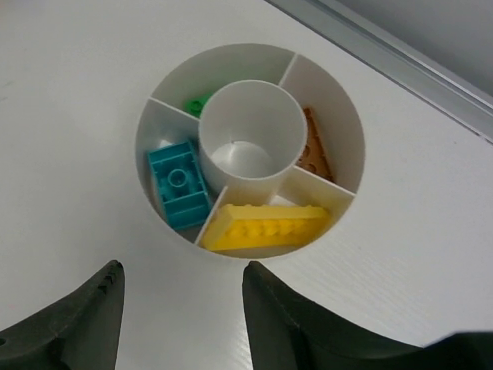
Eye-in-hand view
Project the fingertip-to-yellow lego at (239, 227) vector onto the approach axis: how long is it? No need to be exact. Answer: The yellow lego at (239, 227) is 7 centimetres ahead.
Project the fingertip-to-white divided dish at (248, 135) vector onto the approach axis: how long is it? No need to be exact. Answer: The white divided dish at (248, 135) is 16 centimetres ahead.
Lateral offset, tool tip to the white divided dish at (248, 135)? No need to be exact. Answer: About 5 centimetres to the right, I think.
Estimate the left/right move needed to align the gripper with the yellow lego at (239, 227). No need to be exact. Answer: Something like 3 centimetres to the right.
